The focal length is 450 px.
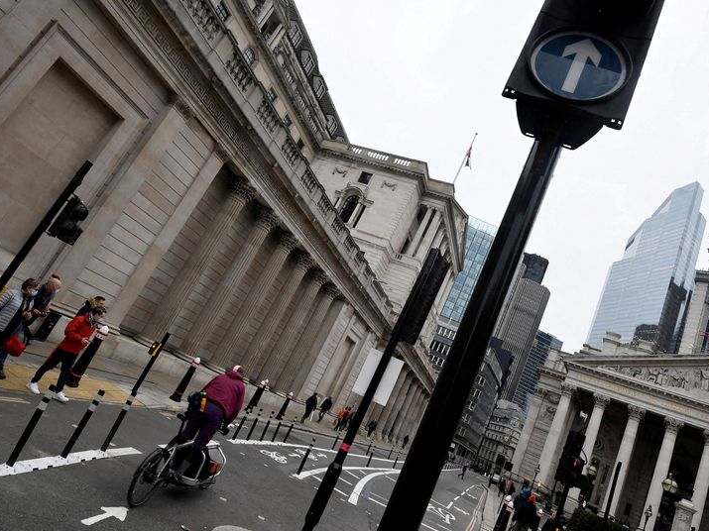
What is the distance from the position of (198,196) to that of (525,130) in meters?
16.0

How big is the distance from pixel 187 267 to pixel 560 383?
4674cm

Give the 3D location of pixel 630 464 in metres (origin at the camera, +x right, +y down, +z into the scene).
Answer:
(27.74, 20.04, 46.39)

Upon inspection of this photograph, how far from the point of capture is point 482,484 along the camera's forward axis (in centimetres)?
4456

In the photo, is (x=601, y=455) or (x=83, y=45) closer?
(x=83, y=45)

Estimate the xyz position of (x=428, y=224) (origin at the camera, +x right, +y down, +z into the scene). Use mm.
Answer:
(6917, -3851, 42537)

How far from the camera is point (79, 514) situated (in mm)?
4904

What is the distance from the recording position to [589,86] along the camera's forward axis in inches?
85.5

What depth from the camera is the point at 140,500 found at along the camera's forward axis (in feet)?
18.7

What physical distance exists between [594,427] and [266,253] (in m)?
36.7

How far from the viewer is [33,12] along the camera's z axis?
1080cm

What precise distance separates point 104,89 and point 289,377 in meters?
18.6

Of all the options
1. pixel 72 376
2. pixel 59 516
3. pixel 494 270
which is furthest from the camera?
pixel 72 376

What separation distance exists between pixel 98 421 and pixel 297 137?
30247mm

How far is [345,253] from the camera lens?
2770cm

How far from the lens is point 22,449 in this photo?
18.7ft

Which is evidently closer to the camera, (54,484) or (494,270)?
(494,270)

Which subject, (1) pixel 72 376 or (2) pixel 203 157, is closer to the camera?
(1) pixel 72 376

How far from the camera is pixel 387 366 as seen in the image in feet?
22.2

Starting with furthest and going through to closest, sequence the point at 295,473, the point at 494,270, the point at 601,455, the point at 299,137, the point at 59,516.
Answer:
the point at 601,455 → the point at 299,137 → the point at 295,473 → the point at 59,516 → the point at 494,270

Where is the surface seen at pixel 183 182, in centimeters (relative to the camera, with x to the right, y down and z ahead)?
(-615, -298, 1614)

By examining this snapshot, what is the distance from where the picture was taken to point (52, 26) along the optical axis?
11296mm

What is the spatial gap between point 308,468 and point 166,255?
34.4ft
